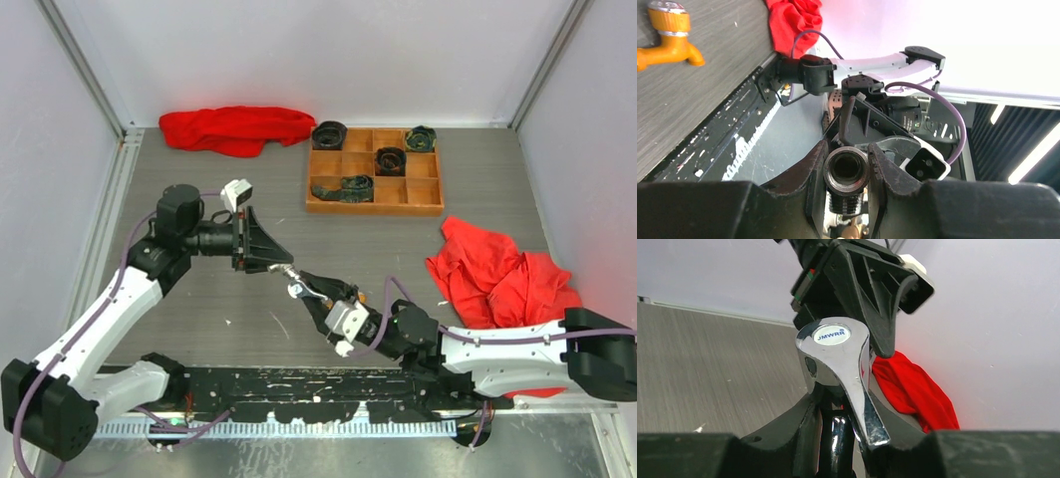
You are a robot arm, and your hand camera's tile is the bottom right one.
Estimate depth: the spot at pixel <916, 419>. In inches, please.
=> 28.0 in
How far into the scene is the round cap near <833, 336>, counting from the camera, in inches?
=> 4.1 in
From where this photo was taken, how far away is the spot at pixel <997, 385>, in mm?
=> 647 mm
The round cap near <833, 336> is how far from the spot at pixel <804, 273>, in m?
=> 0.109 m
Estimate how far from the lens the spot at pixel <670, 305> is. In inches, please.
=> 22.1 in
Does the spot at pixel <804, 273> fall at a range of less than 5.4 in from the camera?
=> Nope
